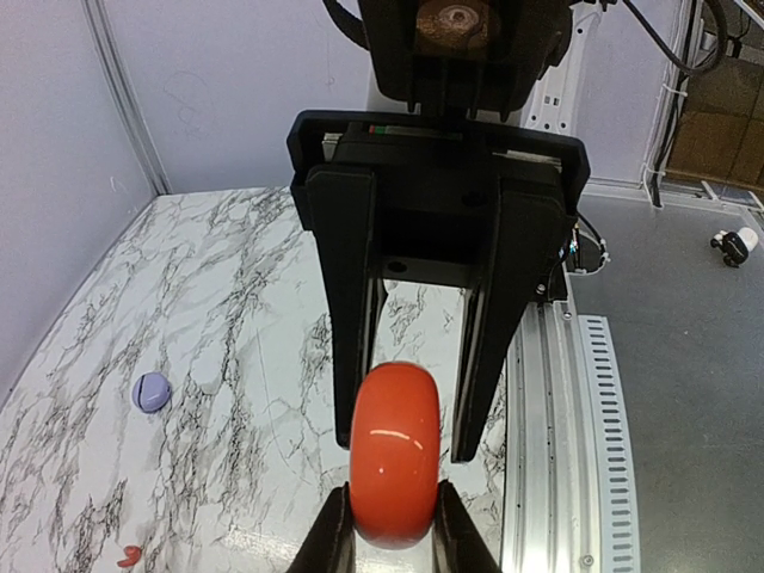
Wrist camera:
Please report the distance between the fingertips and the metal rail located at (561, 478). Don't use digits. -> thirty centimetres
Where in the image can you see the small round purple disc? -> (151, 390)
